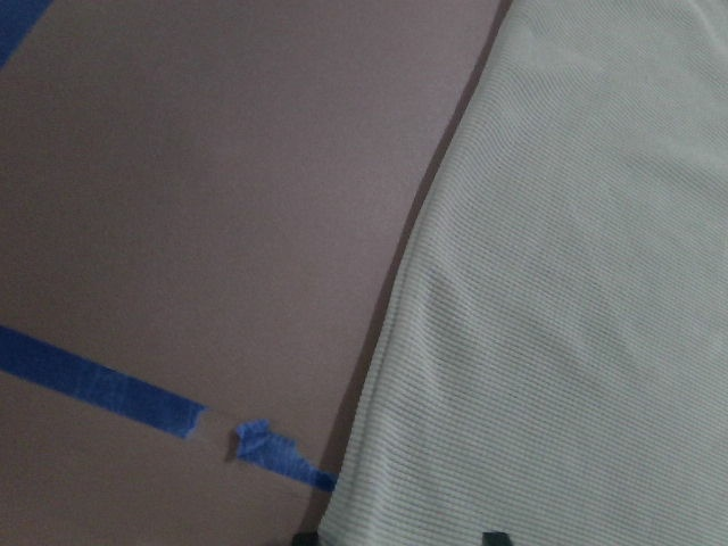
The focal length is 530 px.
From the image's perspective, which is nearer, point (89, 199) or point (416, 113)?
point (89, 199)

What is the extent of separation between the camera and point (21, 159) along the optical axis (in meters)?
0.140

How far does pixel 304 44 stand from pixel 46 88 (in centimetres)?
8.0

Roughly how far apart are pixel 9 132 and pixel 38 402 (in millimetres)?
71

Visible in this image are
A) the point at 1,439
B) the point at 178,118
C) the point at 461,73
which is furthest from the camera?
the point at 461,73

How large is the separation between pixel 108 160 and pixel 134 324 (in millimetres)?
47

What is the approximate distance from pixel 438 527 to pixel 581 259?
11.5 centimetres

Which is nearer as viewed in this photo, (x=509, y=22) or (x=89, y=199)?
(x=89, y=199)

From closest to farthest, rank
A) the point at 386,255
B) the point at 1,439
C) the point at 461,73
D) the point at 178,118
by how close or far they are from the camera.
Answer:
the point at 1,439, the point at 178,118, the point at 386,255, the point at 461,73

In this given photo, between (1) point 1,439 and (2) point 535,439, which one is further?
(2) point 535,439

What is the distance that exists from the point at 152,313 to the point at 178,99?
6.5cm

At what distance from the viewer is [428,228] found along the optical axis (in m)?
0.184

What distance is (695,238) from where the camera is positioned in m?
0.239

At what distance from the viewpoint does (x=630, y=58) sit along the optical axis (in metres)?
0.239

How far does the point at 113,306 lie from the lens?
14.4 centimetres

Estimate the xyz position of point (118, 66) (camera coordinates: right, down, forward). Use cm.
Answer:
(-7.2, -6.1, 15.4)

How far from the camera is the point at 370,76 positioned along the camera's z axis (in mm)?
187

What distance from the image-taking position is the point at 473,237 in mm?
193

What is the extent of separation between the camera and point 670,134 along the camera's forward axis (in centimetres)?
24.2

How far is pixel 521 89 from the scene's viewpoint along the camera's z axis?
8.34 inches

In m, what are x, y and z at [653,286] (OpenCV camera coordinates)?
(0.122, 0.004, 0.224)

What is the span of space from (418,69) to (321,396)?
0.400 ft

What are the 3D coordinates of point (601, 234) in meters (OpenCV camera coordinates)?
(0.097, -0.017, 0.217)
